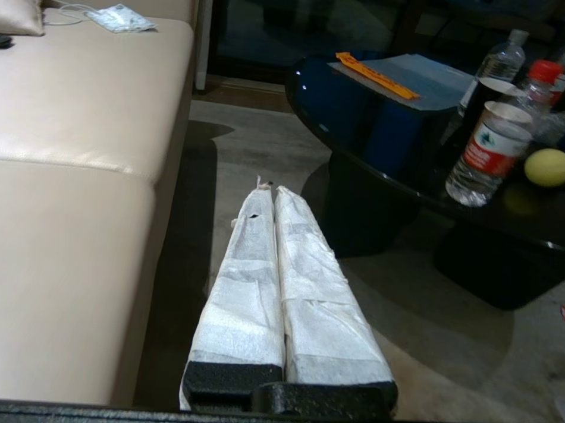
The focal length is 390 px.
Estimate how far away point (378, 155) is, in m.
0.69
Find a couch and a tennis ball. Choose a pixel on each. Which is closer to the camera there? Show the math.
Couch: pixel (19, 138), depth: about 57.7 cm
Tennis ball: pixel (548, 167), depth: about 65.3 cm
Depths: 57.7 < 65.3
Closer: couch
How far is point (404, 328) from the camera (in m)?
0.95
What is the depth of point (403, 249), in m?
1.18
